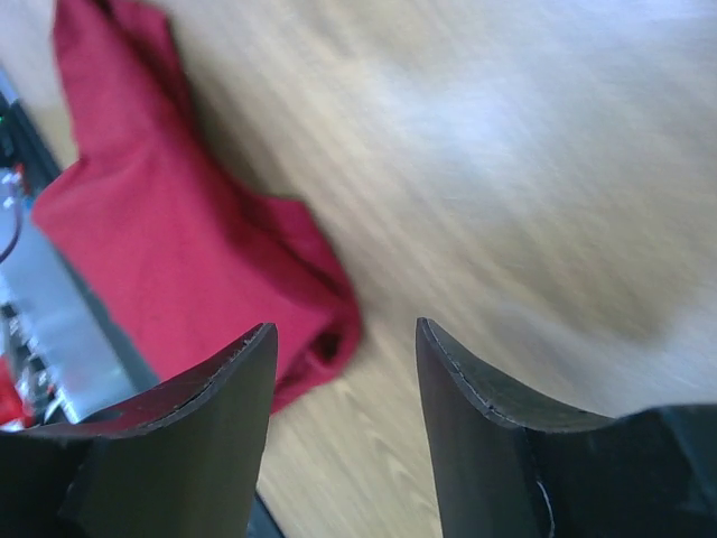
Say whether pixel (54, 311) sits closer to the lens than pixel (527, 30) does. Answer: No.
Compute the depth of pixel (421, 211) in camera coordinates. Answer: About 174 mm.
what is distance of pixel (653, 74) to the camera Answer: About 114 mm.
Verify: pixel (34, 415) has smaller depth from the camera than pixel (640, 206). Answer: No.
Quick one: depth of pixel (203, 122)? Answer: About 248 mm.
